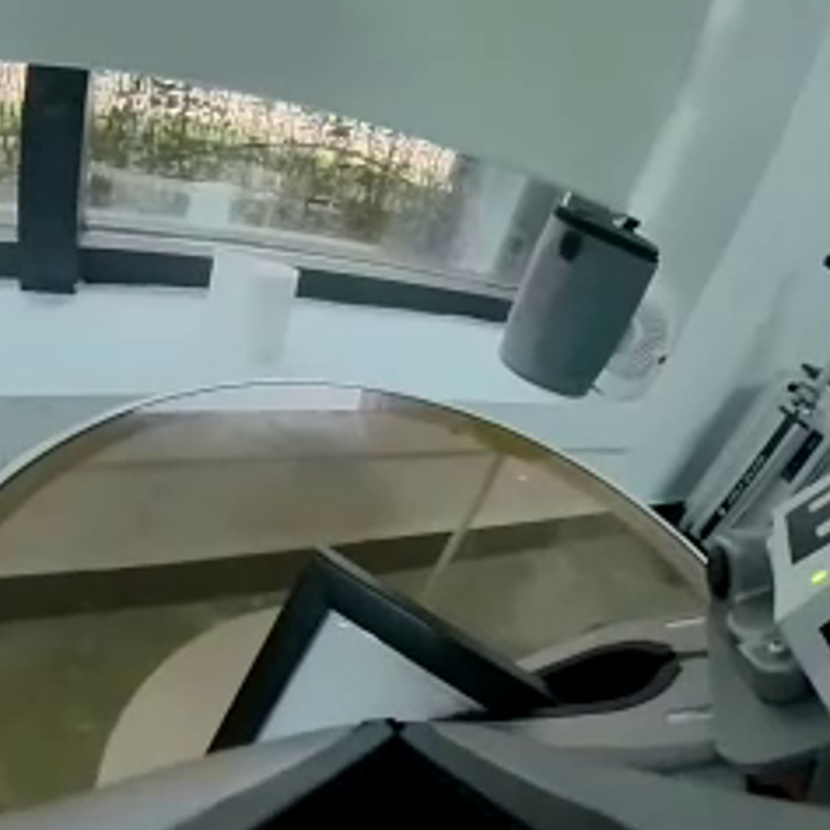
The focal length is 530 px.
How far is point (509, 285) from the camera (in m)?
1.149
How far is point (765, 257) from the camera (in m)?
0.892
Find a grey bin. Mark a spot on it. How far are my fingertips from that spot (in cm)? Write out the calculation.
Where the fingertips would meet: pixel (437, 711), depth ≈ 11.0 cm
Grey bin: pixel (590, 271), depth ≈ 79.6 cm
Ahead = object depth − fingertip depth = 79.6 − 11.0 = 68.6 cm
Right of the fingertips ≈ 29.7 cm
Down from the fingertips ≈ -37.3 cm
Straight-line distance = √(ahead² + right² + down²) = √(68.6² + 29.7² + (-37.3)²) = 83.5 cm
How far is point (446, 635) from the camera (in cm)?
17.5
